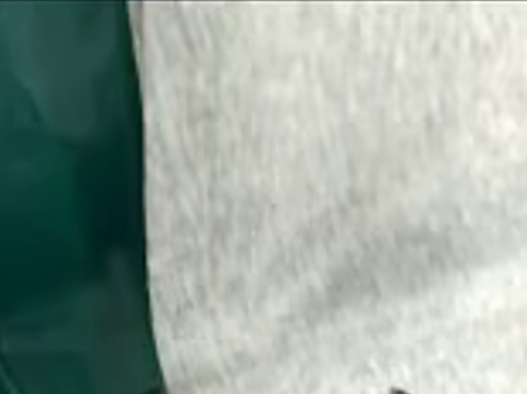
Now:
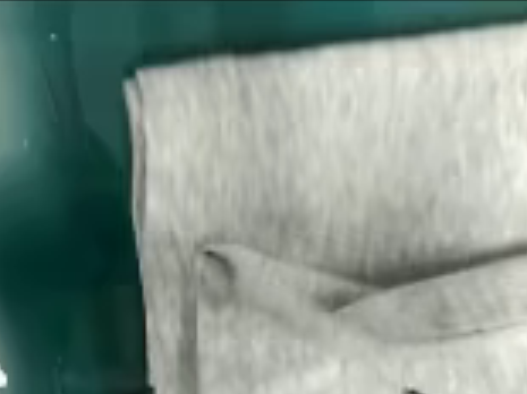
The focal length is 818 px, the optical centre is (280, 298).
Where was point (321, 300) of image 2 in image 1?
moved
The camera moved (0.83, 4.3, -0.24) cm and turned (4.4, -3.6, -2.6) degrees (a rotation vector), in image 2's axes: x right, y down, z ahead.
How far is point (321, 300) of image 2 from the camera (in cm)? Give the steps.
Same point in image 1: it moved, so can't triangulate
Estimated depth ≈ 21.7 cm
